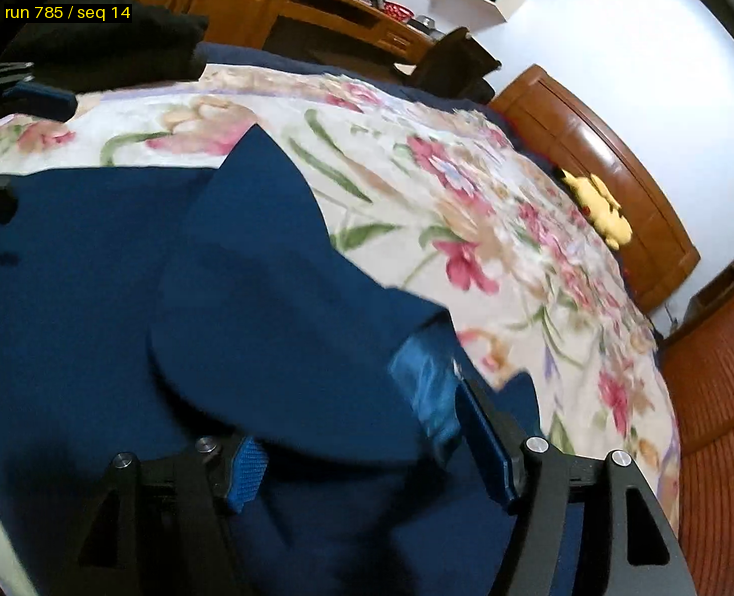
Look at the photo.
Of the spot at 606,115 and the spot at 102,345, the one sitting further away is the spot at 606,115.
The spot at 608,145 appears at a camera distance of 45.7 inches.
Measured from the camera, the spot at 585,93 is 44.4 inches away.
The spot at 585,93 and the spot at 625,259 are 36.9 inches apart.
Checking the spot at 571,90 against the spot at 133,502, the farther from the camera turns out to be the spot at 571,90.
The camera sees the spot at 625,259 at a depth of 49.0 inches.
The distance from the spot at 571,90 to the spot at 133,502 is 79.1 inches.
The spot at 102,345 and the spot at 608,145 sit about 76.8 inches from each other.
